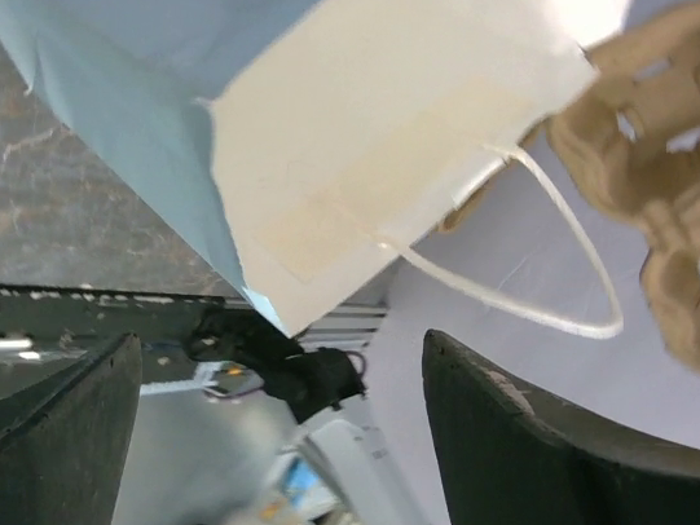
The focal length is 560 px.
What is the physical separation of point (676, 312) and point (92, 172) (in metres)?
0.404

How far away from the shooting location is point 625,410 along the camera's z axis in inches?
29.80

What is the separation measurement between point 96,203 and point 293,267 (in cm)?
28.6

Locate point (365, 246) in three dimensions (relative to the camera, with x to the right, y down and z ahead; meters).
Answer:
(0.006, -0.007, 0.239)

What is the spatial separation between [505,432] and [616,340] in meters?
0.749

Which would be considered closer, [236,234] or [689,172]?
[236,234]

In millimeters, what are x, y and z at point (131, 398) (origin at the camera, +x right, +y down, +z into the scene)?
(-54, 34, 133)

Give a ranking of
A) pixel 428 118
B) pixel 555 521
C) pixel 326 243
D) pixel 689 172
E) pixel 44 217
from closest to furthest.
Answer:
pixel 555 521, pixel 326 243, pixel 428 118, pixel 689 172, pixel 44 217

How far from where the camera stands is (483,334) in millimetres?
861

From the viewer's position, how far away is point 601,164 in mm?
334

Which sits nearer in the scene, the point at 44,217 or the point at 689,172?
the point at 689,172

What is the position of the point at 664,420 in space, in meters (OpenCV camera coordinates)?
(0.387, 0.197, 0.734)

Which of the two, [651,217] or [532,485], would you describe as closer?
[532,485]

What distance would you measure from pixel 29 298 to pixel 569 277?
673 mm

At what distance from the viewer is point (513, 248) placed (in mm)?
845

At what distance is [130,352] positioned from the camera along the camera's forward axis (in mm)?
132

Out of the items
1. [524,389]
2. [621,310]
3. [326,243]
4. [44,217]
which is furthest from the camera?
[621,310]

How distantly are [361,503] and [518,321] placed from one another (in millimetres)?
384

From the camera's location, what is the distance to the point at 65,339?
479 mm

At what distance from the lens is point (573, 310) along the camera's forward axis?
79.7 centimetres

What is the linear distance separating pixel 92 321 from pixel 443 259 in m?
0.560

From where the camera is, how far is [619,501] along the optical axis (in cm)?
6.4

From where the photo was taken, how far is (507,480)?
0.094 m
